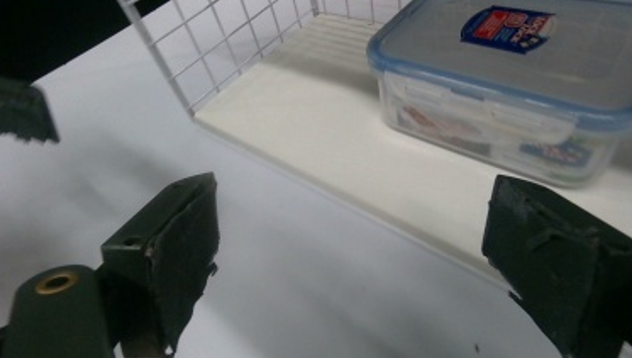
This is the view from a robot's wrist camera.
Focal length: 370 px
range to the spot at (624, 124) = 129 mm.
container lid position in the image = (541, 44)
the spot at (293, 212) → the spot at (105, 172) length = 155 mm.
